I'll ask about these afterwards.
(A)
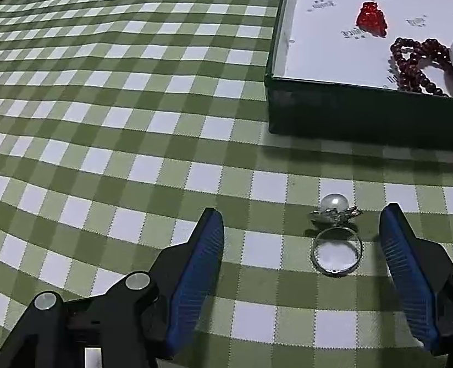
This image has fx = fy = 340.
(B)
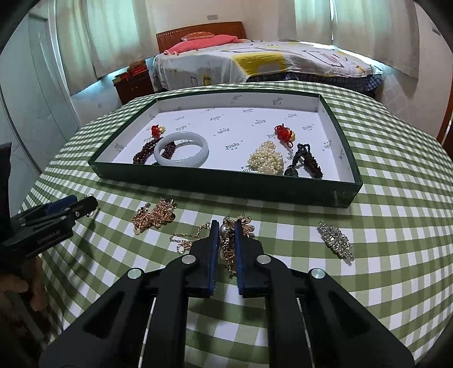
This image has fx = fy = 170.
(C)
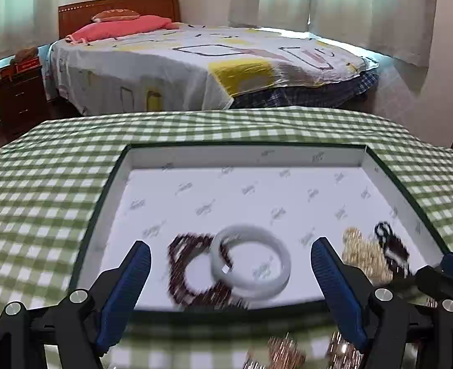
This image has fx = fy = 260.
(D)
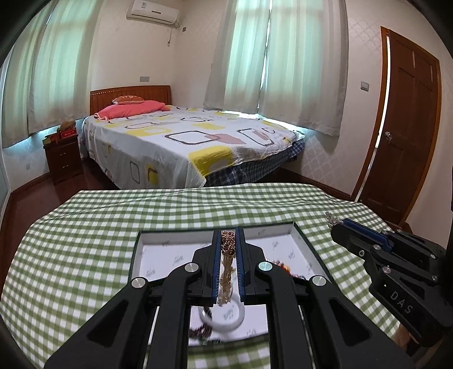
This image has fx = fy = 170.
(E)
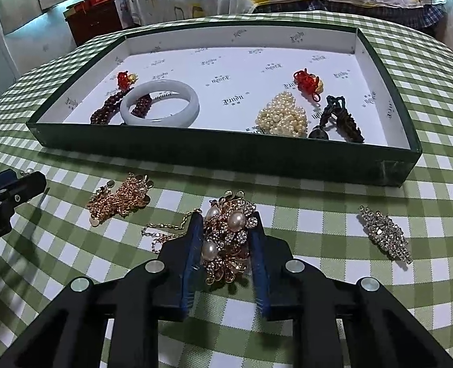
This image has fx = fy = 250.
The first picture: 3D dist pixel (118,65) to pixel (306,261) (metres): 0.163
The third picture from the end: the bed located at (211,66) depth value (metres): 0.541
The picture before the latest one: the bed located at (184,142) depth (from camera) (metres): 0.696
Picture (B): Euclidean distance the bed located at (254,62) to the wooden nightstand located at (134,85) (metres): 1.829
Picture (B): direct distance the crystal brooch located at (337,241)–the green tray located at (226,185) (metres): 0.107
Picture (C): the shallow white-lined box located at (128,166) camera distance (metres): 0.303
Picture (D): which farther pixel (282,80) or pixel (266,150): pixel (282,80)
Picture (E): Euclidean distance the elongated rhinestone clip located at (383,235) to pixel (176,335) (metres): 0.121
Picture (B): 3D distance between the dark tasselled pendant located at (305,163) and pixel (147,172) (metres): 0.167
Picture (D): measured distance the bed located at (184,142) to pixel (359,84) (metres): 1.669
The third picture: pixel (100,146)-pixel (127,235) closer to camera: pixel (127,235)
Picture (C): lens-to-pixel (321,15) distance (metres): 1.400
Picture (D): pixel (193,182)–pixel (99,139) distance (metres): 1.101
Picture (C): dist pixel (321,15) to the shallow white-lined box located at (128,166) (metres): 1.776
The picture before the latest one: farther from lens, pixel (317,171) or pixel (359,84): pixel (317,171)
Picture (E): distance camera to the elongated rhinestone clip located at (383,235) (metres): 0.116
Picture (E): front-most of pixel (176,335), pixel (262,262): pixel (262,262)
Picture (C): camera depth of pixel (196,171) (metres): 0.315
